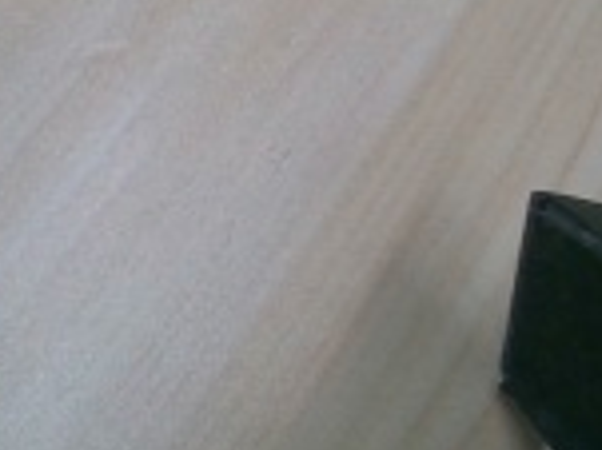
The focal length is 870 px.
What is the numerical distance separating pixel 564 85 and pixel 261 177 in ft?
0.173

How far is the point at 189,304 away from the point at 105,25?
5.0 cm

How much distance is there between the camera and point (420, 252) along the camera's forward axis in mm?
133

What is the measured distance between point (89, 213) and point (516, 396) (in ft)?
0.201

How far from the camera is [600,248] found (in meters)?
0.090

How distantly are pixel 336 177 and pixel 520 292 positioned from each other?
4.0 centimetres

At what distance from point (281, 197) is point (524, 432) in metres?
0.044

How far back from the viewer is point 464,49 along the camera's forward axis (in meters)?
0.151

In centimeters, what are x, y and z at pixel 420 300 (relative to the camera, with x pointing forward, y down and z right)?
(12.9, 1.0, 1.6)

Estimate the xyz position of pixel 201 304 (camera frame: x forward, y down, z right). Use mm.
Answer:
(121, 11, -14)

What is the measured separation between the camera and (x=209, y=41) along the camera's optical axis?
0.466 ft

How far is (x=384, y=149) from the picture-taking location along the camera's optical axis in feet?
0.457

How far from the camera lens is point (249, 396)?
0.117 metres

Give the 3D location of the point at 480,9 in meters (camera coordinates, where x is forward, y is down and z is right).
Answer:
(0.156, -0.037, 0.029)

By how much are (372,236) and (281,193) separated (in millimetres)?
14

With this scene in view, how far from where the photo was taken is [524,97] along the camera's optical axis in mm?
149

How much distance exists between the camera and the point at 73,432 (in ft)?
0.359

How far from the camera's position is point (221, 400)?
0.379 ft
